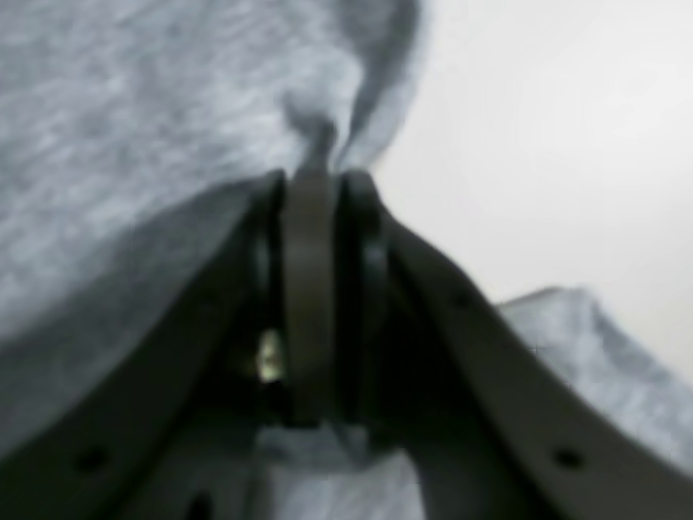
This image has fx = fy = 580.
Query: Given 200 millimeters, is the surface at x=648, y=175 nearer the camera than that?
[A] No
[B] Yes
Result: [B] Yes
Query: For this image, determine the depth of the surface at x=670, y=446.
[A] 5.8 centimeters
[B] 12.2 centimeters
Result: [B] 12.2 centimeters
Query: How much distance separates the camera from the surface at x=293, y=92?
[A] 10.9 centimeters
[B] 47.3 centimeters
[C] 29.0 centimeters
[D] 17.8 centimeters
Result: [A] 10.9 centimeters
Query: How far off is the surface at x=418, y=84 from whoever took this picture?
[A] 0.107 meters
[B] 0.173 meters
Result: [A] 0.107 meters
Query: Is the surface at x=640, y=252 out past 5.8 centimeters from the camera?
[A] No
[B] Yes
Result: [B] Yes
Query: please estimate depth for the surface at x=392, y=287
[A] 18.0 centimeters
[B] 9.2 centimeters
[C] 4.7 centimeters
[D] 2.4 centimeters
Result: [B] 9.2 centimeters
